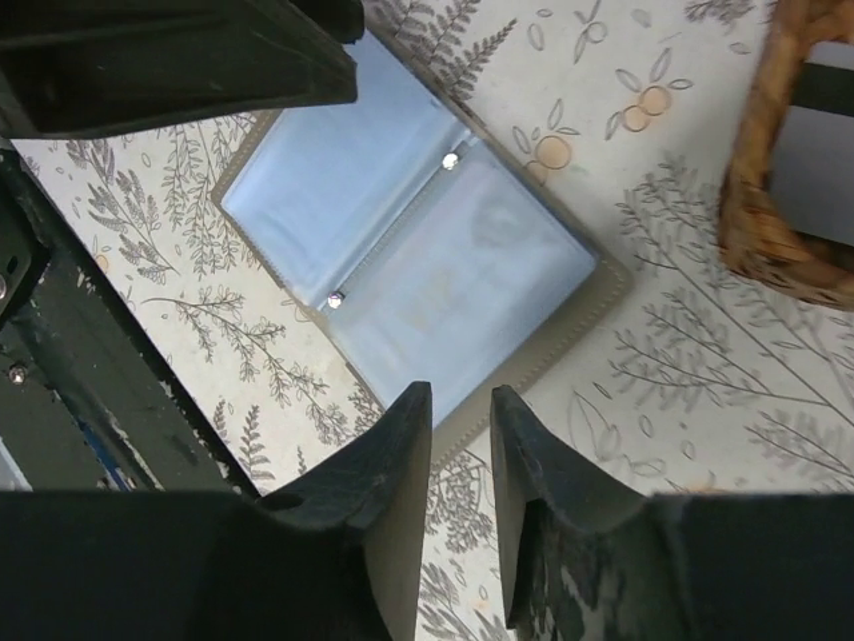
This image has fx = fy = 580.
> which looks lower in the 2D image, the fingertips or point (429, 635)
Point (429, 635) is lower in the 2D image.
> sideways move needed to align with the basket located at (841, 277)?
Laterally, the basket lies away from the gripper tips by 2.8 inches to the right.
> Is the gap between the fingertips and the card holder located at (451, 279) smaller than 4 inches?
Yep.
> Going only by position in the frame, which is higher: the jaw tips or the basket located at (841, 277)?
In the frame, the basket located at (841, 277) appears higher than the jaw tips.
